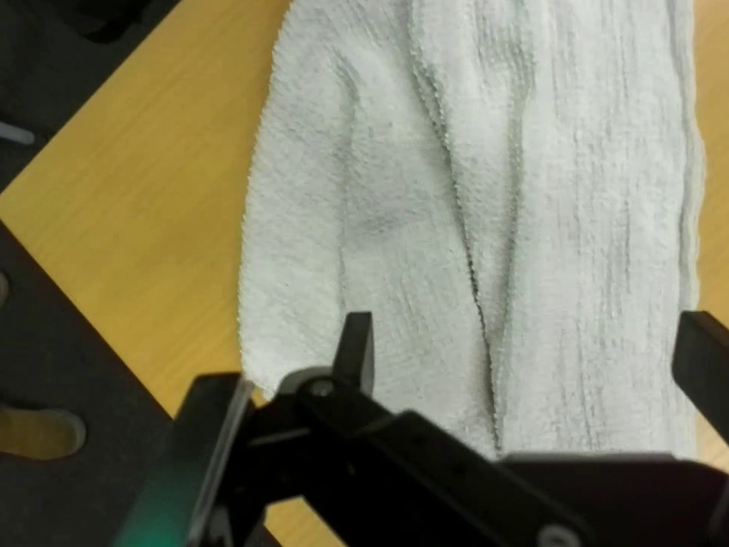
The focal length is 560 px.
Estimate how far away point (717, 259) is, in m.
0.269
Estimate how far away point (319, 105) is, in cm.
28.0
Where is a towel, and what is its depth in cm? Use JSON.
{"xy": [474, 194], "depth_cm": 26.6}
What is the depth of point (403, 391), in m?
0.282
